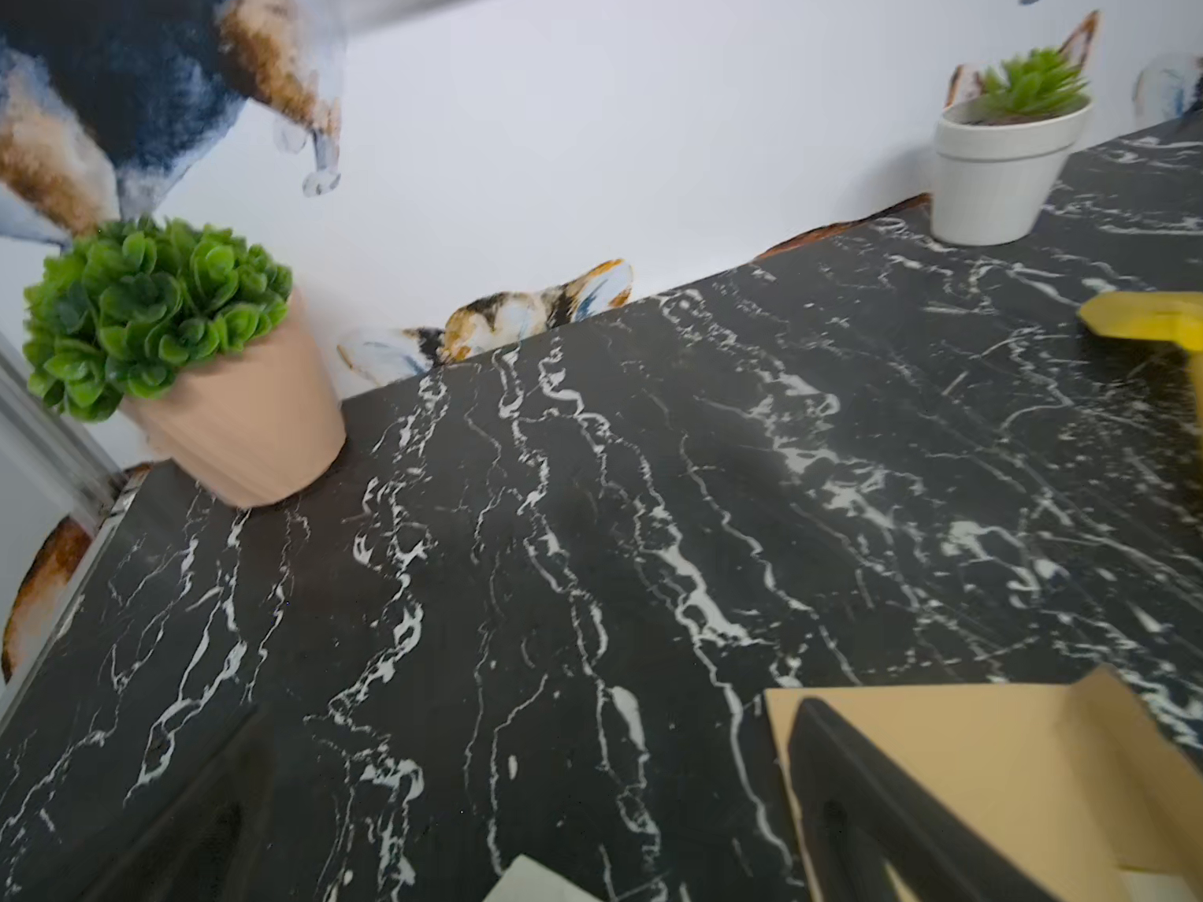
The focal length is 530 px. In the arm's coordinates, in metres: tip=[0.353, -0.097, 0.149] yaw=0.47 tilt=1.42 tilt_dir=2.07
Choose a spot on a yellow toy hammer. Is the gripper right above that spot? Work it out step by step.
Yellow toy hammer: at (1121, 315)
Where the gripper would land: below the picture
Error right in the picture ≈ 0.325 m
Error up in the picture ≈ 0.233 m
Picture right, in the arm's axes = (cos(yaw), sin(yaw)) = (cos(0.47), sin(0.47)) = (0.892, 0.453)
Picture up, in the arm's axes = (-sin(yaw), cos(yaw)) = (-0.453, 0.892)
Move = error right × picture right + error up × picture up = 0.325 × (0.892, 0.453) + 0.233 × (-0.453, 0.892) = (0.184, 0.355) m
Target = tip + move = (0.353, -0.097) + (0.184, 0.355) = (0.537, 0.258) m
Distance to move = √(0.184² + 0.355²) = 0.400 m
Lined up (within 0.02 m)? 0.400 ≥ 0.02, so no
